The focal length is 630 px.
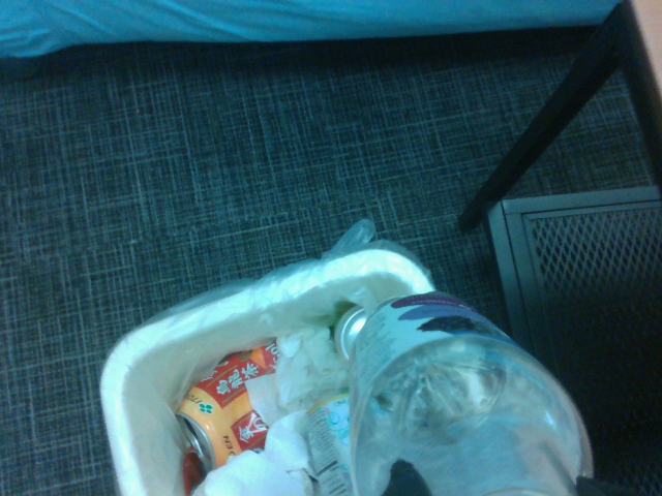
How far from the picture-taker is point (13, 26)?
743 millimetres

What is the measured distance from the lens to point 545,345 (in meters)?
0.703

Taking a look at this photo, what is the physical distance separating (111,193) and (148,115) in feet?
0.425

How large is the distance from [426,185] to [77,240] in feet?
1.612

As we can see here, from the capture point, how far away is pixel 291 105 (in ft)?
3.045

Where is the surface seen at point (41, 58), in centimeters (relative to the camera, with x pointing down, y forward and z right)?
(-27.2, 93.7, -43.0)

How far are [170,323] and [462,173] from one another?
0.591 m

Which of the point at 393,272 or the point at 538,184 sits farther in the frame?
the point at 538,184

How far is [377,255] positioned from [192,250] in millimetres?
476

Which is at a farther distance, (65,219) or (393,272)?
(65,219)

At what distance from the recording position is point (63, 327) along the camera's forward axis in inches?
32.73

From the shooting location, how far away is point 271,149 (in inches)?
35.73

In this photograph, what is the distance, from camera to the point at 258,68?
3.100ft

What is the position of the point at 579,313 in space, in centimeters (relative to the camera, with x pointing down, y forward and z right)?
(8.2, 71.6, 28.0)

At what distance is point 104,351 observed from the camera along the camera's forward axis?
0.825 m

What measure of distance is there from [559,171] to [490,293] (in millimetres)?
211

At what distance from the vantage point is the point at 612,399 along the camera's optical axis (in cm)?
69.0

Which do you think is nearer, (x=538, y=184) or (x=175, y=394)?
(x=175, y=394)

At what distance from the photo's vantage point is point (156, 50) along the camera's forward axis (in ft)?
3.114

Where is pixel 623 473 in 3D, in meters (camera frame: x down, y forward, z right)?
(0.243, 0.661, 0.303)

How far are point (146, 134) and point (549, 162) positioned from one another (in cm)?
58.3
